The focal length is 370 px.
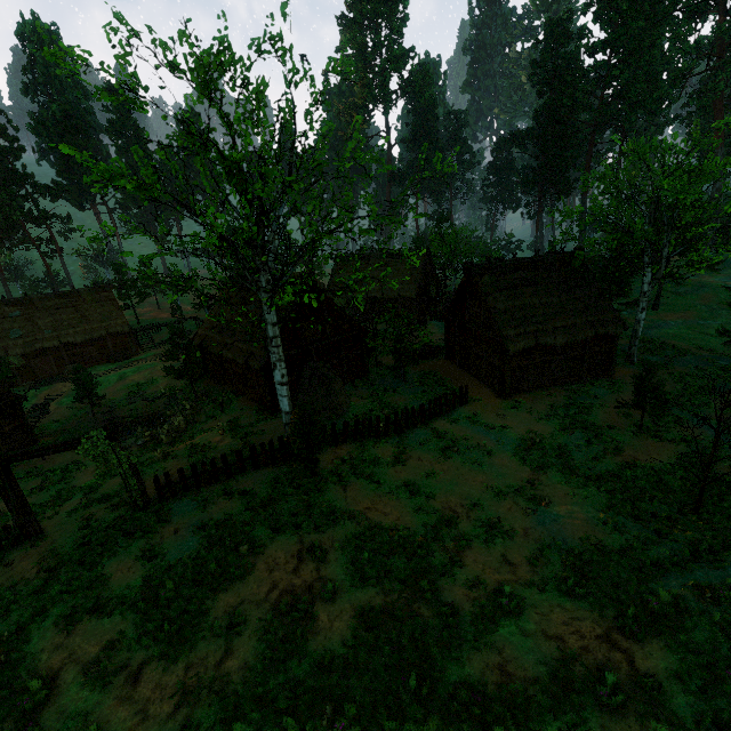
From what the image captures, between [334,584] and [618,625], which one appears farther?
[334,584]

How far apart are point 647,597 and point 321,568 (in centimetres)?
883

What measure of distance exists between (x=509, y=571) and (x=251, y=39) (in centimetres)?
1913

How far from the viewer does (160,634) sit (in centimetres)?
959

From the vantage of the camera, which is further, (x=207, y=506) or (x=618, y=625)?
(x=207, y=506)

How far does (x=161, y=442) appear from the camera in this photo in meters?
23.9

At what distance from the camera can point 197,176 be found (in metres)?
75.9

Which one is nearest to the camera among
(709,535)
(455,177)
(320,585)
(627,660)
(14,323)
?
(627,660)

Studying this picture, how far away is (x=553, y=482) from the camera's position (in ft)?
50.2

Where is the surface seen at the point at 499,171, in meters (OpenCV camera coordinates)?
(24.97, -36.02, 68.00)

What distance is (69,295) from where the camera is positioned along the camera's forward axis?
39.4 m

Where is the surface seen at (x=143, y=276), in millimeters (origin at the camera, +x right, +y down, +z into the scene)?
(-7921, -3156, 13031)

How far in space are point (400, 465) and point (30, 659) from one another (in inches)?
525

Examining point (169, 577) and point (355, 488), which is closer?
point (169, 577)

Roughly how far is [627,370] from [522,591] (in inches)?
806

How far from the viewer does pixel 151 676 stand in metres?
8.78

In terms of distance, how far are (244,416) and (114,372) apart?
69.1 feet

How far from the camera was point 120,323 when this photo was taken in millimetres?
40156

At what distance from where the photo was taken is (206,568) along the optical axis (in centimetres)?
1150

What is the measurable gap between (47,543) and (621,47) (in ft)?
262

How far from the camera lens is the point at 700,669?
300 inches

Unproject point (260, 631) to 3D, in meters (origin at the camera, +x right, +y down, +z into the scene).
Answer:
(-2.71, 6.89, 9.48)

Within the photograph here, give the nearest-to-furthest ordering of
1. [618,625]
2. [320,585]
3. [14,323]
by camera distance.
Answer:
[618,625] < [320,585] < [14,323]
